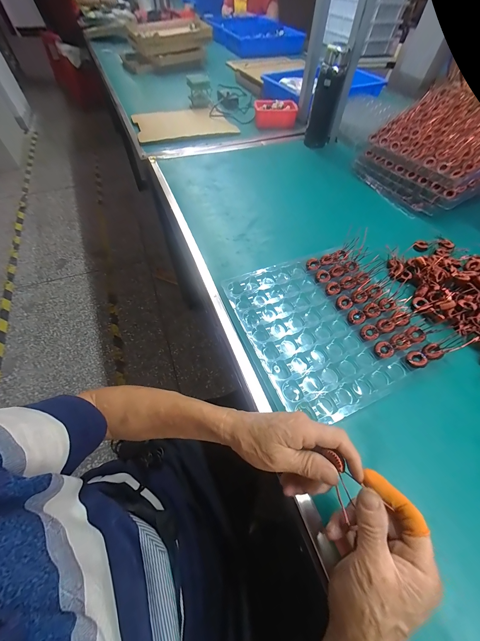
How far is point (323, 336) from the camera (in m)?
0.40
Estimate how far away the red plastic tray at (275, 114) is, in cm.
94.1
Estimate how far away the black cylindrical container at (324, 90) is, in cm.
73.8
